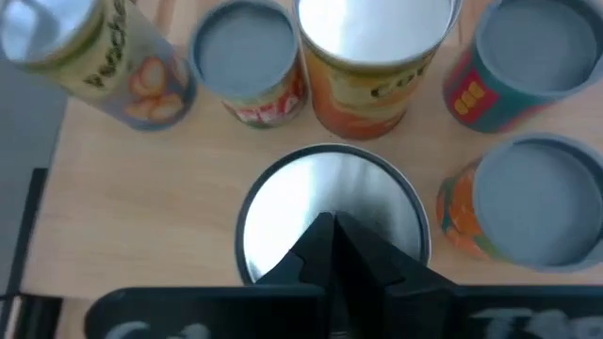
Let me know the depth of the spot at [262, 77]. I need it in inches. About 6.6 inches.
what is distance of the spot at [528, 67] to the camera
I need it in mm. About 159 millimetres.
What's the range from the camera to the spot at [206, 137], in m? About 0.221 metres.
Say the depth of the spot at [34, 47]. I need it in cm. About 13.5 centimetres.
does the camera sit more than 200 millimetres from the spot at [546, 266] No.
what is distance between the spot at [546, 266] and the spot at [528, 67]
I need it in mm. About 101 millimetres.
